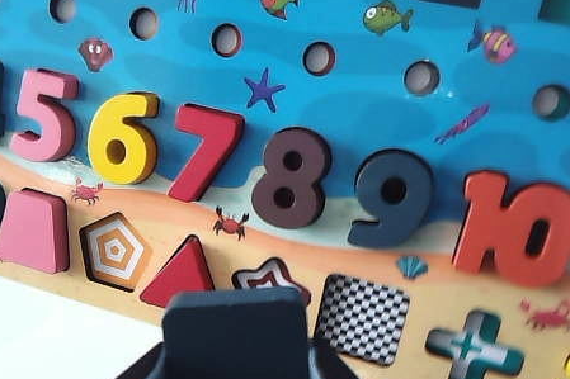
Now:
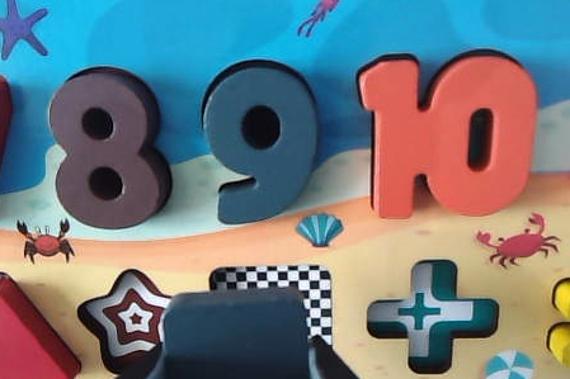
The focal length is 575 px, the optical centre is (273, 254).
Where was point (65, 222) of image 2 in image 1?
[246, 215]
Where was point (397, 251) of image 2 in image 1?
[461, 298]
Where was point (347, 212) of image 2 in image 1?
[433, 261]
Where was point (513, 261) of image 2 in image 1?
[542, 328]
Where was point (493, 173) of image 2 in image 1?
[541, 262]
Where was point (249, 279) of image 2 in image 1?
[352, 288]
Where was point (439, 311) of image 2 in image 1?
[481, 349]
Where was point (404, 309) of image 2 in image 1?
[455, 341]
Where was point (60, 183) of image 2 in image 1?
[255, 190]
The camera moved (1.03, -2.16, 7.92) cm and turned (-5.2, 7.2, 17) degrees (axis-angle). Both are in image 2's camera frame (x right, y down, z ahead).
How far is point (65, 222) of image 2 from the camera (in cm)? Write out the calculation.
In image 1: (246, 215)
Lens distortion: small
Without the rotation = (246, 215) rotated by (5.2, -7.2, -17) degrees = (155, 183)
Shift in x = 155 - 65 = 90 px
Pixels from centre = 155 - 273 = -118 px
Depth = (focal length * move right - pixels from centre * move ahead) / shift = (575 * 1.03 - (-118) * 7.92) / 90 = (592.25 - (-934.56)) / 90 = 1526.81 / 90 = 17.0 cm
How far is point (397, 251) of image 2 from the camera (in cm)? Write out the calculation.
In image 1: (461, 298)
Lens distortion: small
Without the rotation = (461, 298) rotated by (5.2, -7.2, -17) degrees = (382, 201)
Shift in y = 201 - 251 = -50 px
Pixels from centre = 201 - 254 = -53 px
Depth = (focal length * move down - pixels from centre * move ahead) / shift = (575 * (-2.16) - (-53) * 7.92) / (-50) = (-1242 - (-419.76)) / (-50) = -822.24 / (-50) = 16.4 cm
